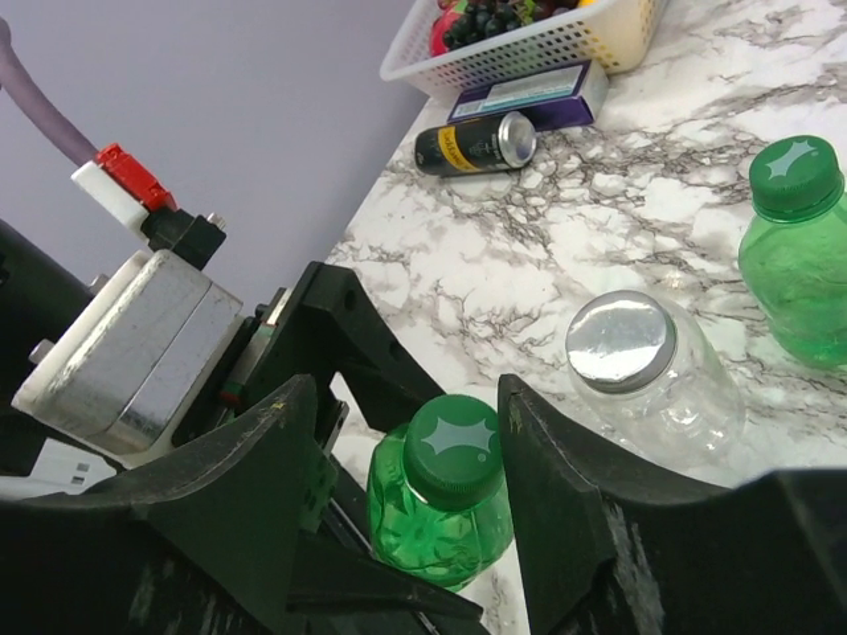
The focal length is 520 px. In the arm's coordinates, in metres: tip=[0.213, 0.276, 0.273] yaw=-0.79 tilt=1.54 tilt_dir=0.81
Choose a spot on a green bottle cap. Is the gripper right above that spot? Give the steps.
Green bottle cap: at (796, 175)
Where the gripper would land: (422, 398)
Gap right in the image ≈ 0.122 m
Gap up in the image ≈ 0.092 m
Image right, in the arm's axes = (cos(yaw), sin(yaw)) = (cos(-0.79), sin(-0.79)) = (0.704, -0.710)
Image up, in the arm's axes = (-sin(yaw), cos(yaw)) = (0.710, 0.704)
Move = gap right × image right + gap up × image up = 0.122 × (0.704, -0.710) + 0.092 × (0.710, 0.704) = (0.151, -0.022) m
New position = tip + move = (0.213, 0.276) + (0.151, -0.022) = (0.364, 0.254) m
Length of the move = √(0.151² + (-0.022)²) = 0.153 m
Lined up (within 0.02 m)? 0.153 ≥ 0.02, so no
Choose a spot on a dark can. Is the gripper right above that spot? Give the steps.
Dark can: at (490, 144)
Where the gripper would land: (422, 398)
Gap right in the image ≈ -0.056 m, after correcting for the viewing angle (in raw pixels, the point is right of the landing spot)
Gap up in the image ≈ 0.395 m
Image right, in the arm's axes = (cos(yaw), sin(yaw)) = (cos(-0.79), sin(-0.79)) = (0.704, -0.710)
Image up, in the arm's axes = (-sin(yaw), cos(yaw)) = (0.710, 0.704)
Move = gap right × image right + gap up × image up = -0.056 × (0.704, -0.710) + 0.395 × (0.710, 0.704) = (0.241, 0.318) m
New position = tip + move = (0.213, 0.276) + (0.241, 0.318) = (0.454, 0.594) m
Length of the move = √(0.241² + 0.318²) = 0.399 m
Lined up (within 0.02 m)? 0.399 ≥ 0.02, so no
